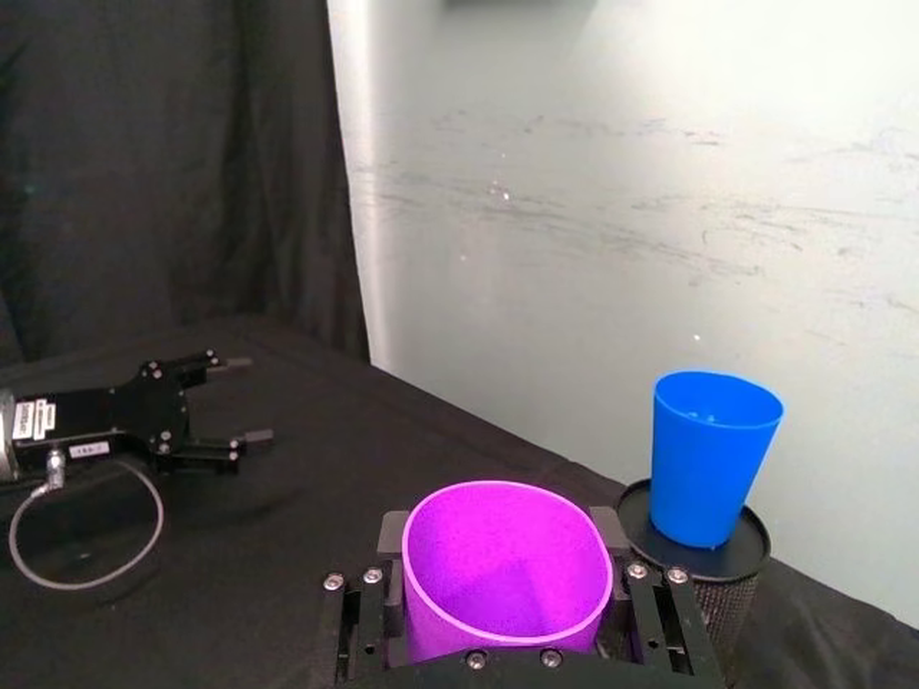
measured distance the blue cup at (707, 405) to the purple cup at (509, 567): 206 mm
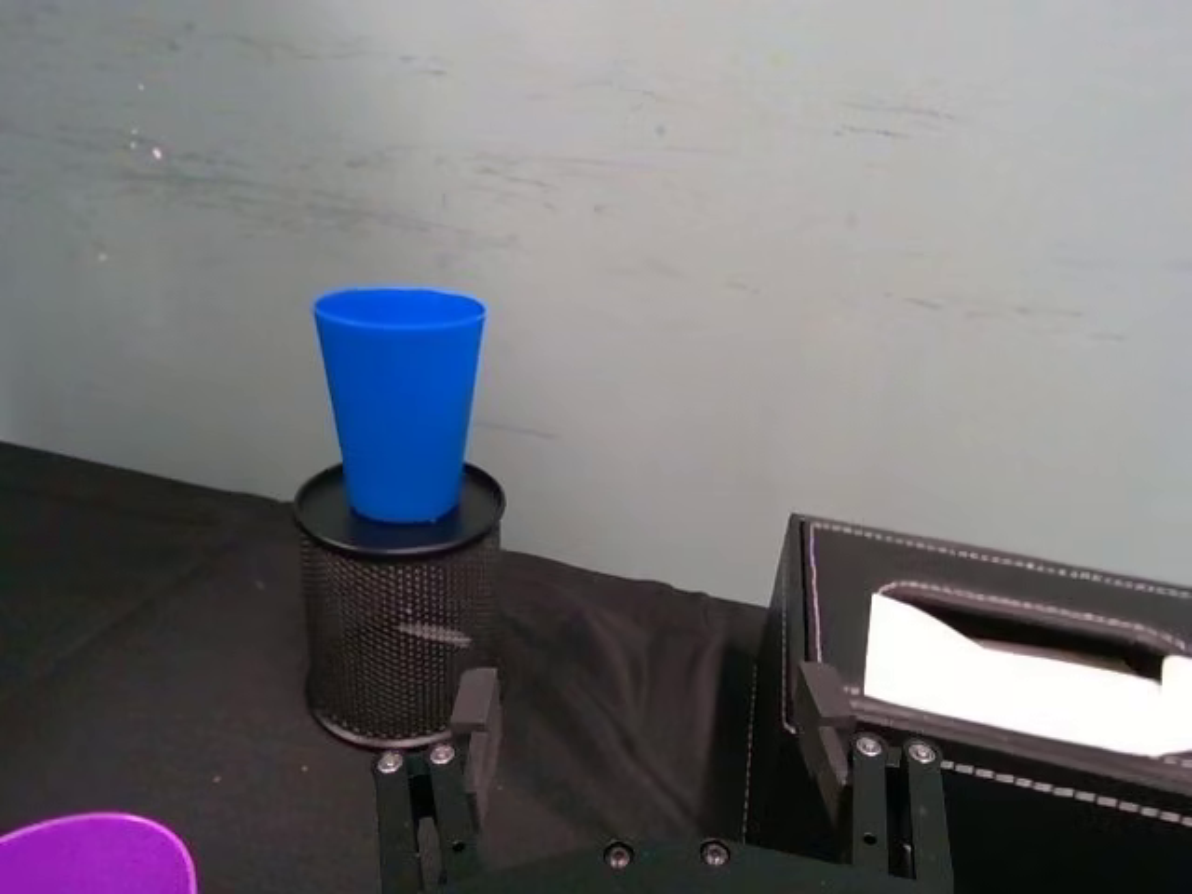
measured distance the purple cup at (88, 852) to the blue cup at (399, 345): 160 mm
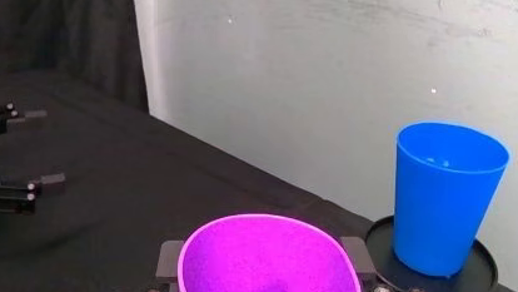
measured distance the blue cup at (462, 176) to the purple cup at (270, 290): 153 mm
